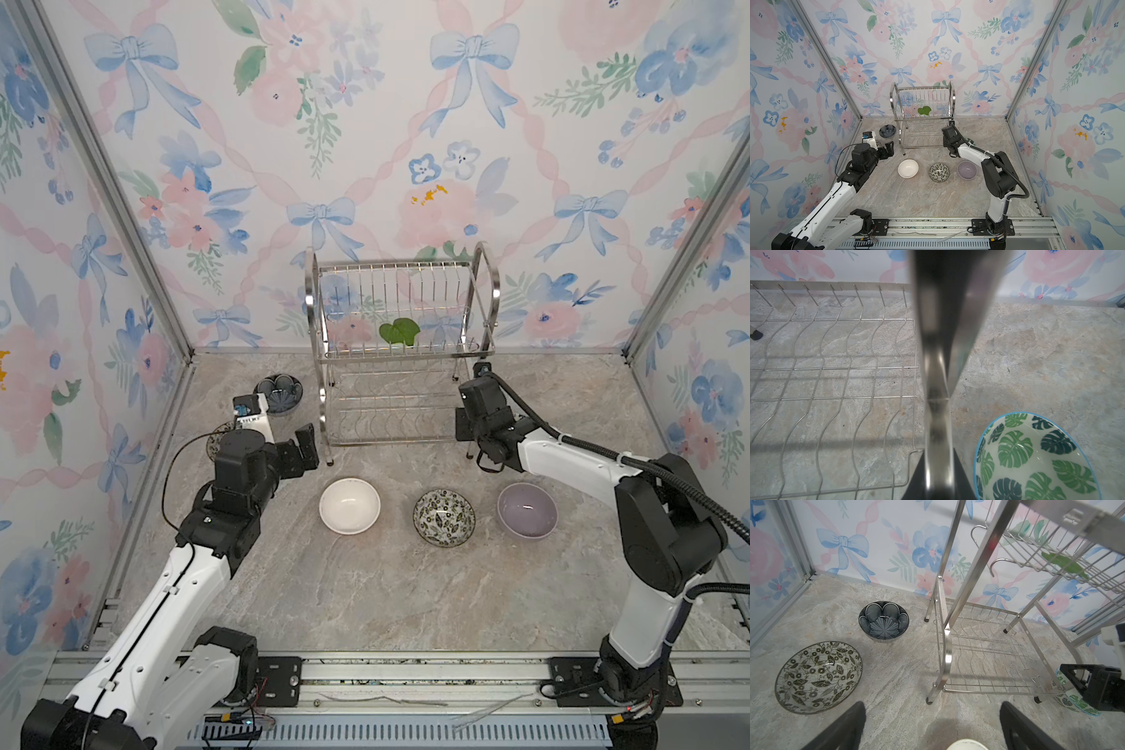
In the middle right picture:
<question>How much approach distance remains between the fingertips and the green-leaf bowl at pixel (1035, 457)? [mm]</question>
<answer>53 mm.</answer>
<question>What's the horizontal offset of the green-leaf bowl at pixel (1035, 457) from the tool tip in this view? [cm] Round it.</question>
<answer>Estimate: 13 cm right.</answer>
